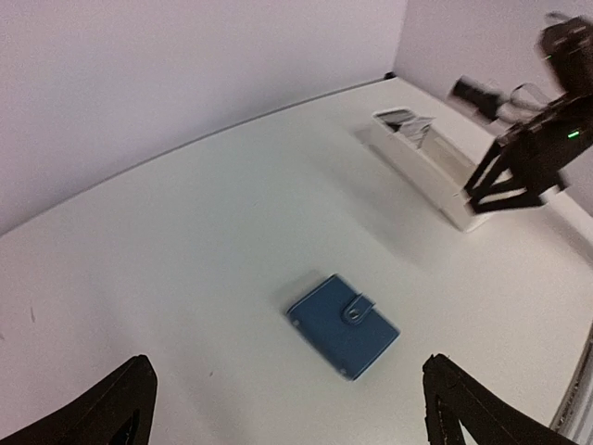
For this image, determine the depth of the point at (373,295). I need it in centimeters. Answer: 38.3
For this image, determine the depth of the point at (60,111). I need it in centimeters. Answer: 37.3
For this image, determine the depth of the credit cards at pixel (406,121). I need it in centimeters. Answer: 54.2
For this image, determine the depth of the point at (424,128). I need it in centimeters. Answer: 53.3
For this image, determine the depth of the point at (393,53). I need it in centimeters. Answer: 79.6
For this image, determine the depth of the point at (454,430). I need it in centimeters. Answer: 7.4
